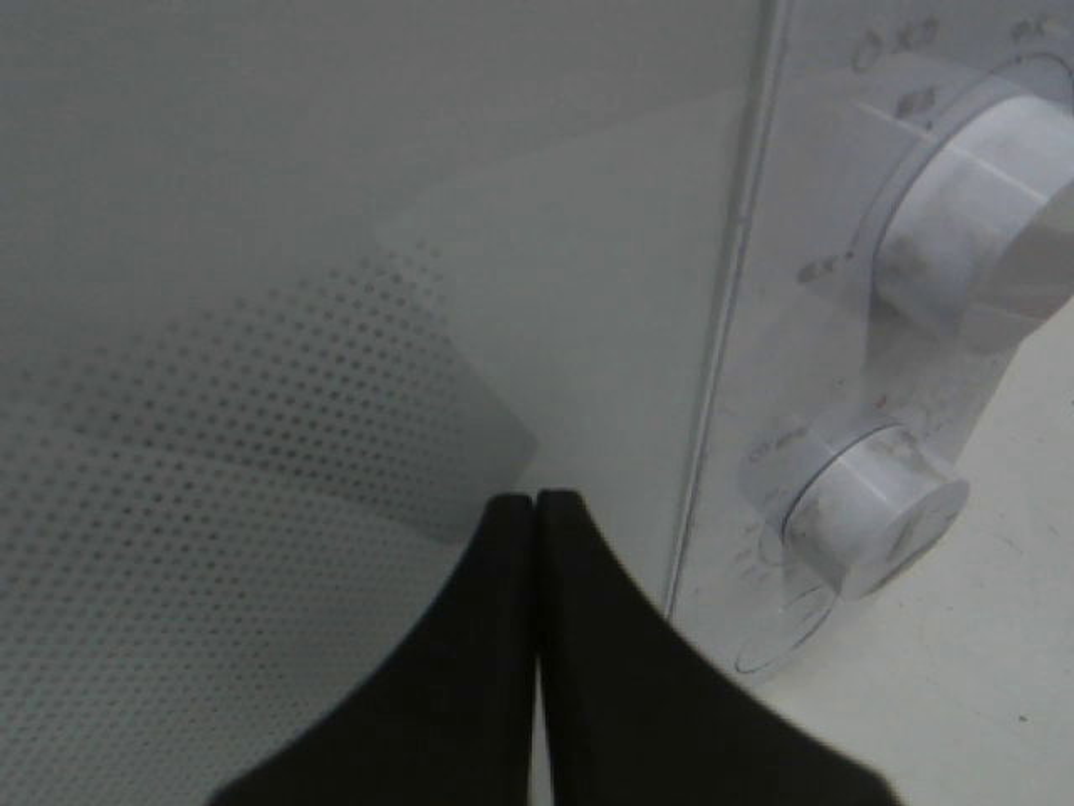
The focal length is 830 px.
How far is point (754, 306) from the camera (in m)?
0.131
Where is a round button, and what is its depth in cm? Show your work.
Location: (878, 507)
Edges: (815, 570), (931, 453)
Apparent size = sqrt((931 - 815)**2 + (570 - 453)**2) = 165 px
Physical size ~ 3.4 cm
Depth = focal length * physical size / apparent size = 830 * 3.4 / 165 = 17.1 cm
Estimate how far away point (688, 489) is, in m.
0.155
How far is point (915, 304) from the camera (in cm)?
13.3
